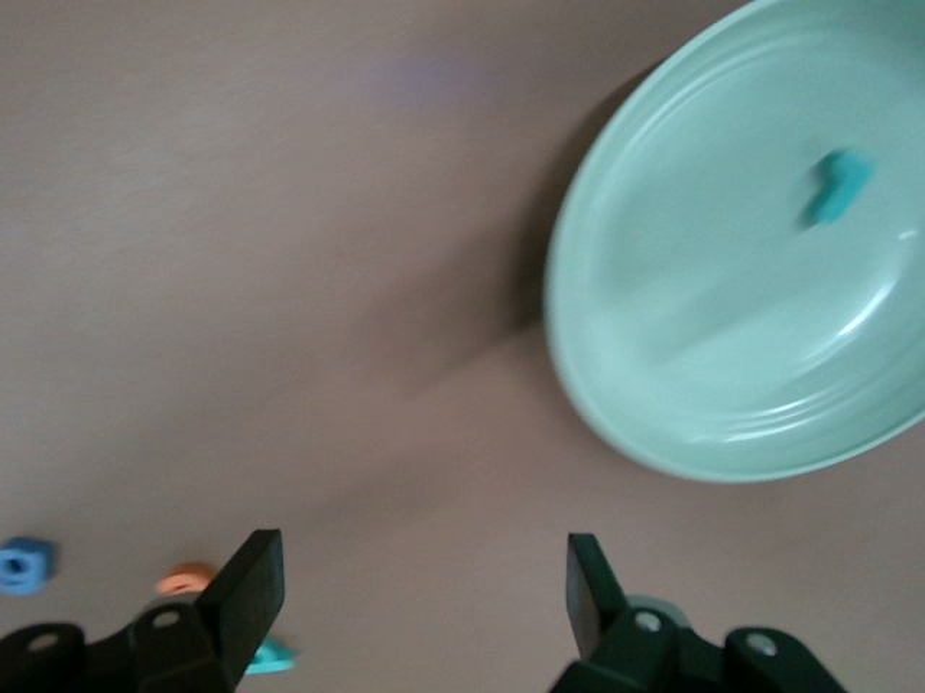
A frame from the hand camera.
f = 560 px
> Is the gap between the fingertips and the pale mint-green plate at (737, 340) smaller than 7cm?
no
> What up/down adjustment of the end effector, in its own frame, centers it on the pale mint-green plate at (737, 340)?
up: 5.4cm
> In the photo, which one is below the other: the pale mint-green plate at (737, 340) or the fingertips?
the fingertips
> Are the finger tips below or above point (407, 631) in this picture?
above
